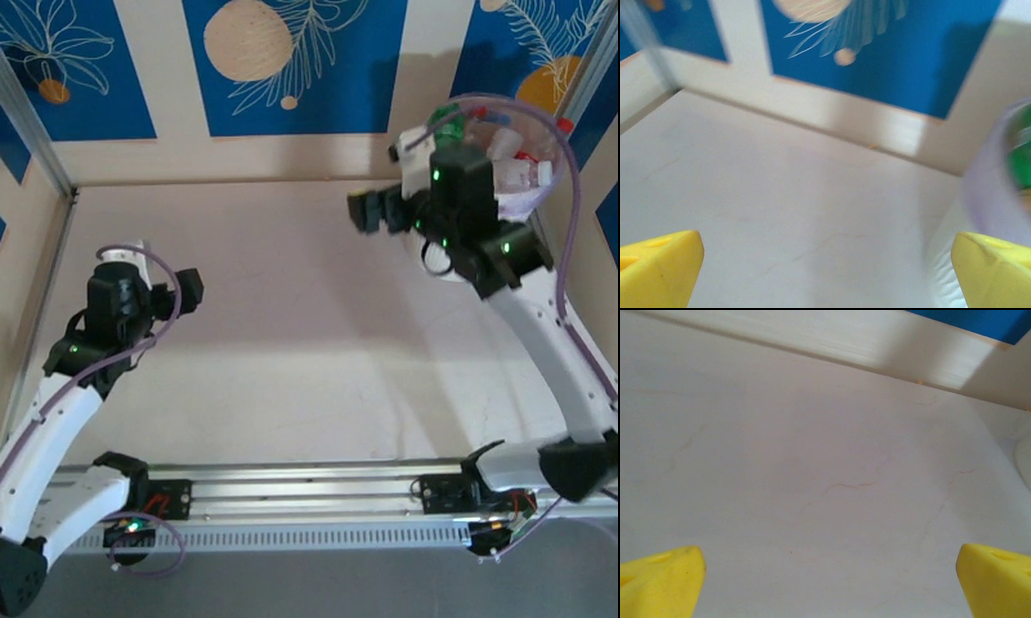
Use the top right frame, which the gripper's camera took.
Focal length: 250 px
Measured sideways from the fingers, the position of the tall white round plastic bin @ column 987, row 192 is 14.8 cm right.
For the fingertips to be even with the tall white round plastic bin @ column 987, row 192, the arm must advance 12.2 cm.
